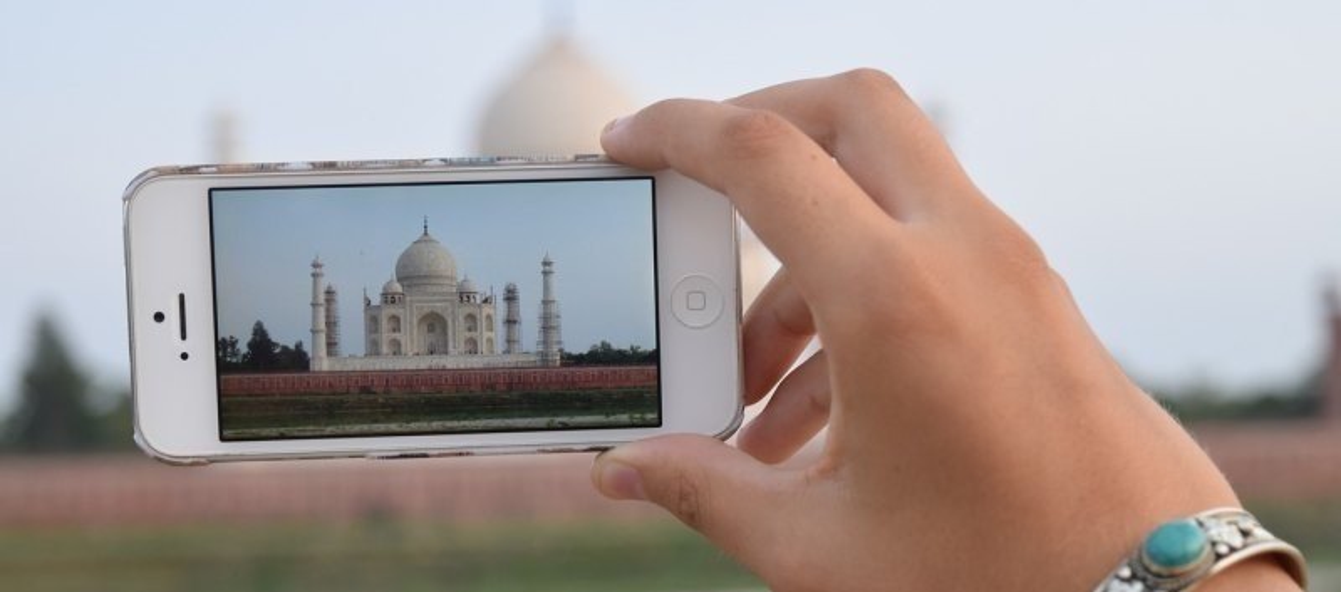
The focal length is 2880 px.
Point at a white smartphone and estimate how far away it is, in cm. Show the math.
Position in the image: (426, 307)
Edge pixels: (129, 312), (738, 302)
Apparent size = √((738 - 129)² + (312 - 302)²) = 609 px
Actual size ≈ 12.3 cm
Distance from the camera = focal length × actual size / apparent size = 2880 × 12.3 / 609 = 58.2 cm
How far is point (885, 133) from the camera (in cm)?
48.7
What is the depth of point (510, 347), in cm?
57.8
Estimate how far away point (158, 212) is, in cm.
59.1
